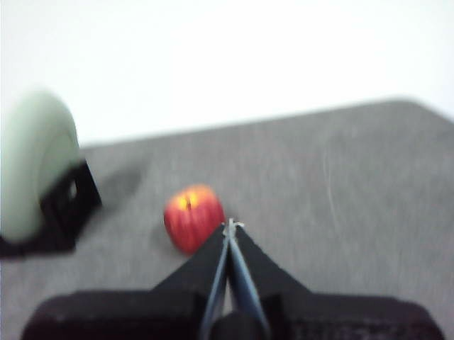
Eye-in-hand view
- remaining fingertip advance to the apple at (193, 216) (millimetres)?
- 207 millimetres
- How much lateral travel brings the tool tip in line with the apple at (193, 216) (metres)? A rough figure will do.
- left by 0.04 metres
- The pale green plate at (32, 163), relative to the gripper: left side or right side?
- left
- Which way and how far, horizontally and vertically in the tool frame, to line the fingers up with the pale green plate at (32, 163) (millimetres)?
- left by 231 millimetres, then down by 56 millimetres
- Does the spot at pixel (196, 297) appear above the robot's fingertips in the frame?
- no
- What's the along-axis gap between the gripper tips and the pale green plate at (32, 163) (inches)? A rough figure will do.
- 9 inches
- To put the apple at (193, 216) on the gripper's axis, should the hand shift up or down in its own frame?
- down
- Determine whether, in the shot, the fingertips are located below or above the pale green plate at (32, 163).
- below
